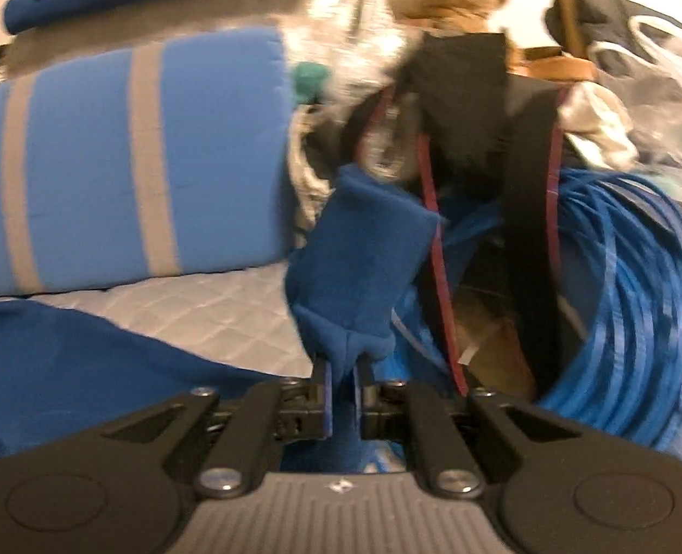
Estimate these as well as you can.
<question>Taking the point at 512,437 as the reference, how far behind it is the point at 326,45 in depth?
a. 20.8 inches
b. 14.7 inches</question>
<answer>a</answer>
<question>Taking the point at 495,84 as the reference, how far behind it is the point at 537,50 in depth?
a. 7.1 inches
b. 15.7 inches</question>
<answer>b</answer>
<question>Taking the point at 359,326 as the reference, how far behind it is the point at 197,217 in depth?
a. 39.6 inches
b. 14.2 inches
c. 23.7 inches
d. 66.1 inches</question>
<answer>b</answer>
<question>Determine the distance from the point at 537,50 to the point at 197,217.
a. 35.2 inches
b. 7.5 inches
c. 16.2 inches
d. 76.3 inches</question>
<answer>a</answer>
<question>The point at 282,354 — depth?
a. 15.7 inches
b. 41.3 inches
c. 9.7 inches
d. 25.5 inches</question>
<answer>a</answer>
